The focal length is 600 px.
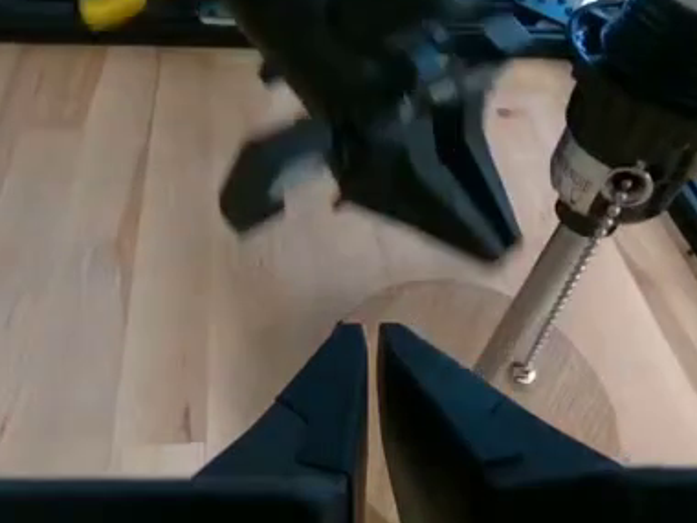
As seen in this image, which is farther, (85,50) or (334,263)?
(85,50)

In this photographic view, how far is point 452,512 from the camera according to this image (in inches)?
2.68

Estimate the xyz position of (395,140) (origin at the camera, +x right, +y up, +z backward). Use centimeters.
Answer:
(1.9, 4.9, -24.2)

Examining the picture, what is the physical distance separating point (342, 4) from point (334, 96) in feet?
0.129

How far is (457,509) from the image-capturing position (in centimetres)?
6.6

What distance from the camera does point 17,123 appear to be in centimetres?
40.2

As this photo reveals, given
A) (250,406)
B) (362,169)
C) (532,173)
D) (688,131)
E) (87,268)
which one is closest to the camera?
(688,131)

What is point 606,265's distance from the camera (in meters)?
0.391

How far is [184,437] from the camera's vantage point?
11.08 inches

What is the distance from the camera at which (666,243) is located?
16.25 inches

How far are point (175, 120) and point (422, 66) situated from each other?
23.7 cm

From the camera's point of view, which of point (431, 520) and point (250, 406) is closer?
point (431, 520)

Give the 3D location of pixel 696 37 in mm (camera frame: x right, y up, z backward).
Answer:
(95, 62, -165)

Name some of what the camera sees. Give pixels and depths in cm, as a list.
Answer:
- socket (675, 70): 17.2 cm

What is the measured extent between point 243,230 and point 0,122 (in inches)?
10.52

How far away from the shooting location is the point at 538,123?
0.485 metres

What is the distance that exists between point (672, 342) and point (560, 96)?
24.6 centimetres

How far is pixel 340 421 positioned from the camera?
69 millimetres
